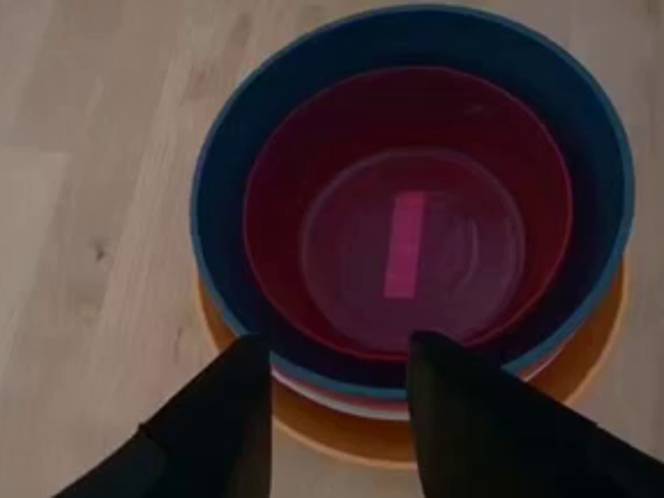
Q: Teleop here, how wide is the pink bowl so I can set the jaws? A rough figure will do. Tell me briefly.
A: That'd be about 12 cm.
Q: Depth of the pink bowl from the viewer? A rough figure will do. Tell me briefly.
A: The depth is 32 cm.
